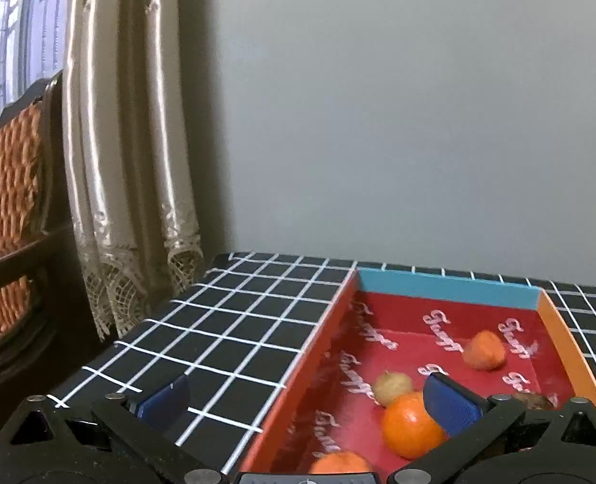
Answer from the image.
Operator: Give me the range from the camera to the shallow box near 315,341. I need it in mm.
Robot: Approx. 196 mm.
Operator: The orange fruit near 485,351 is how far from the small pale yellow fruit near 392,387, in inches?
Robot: Approx. 3.5 in.
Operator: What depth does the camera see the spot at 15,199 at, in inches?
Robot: Approx. 22.3 in.
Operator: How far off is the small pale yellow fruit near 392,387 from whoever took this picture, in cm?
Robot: Approx. 19.7 cm.
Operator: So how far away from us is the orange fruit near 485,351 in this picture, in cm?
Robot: Approx. 23.0 cm.
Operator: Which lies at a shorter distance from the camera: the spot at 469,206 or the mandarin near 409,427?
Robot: The mandarin near 409,427.
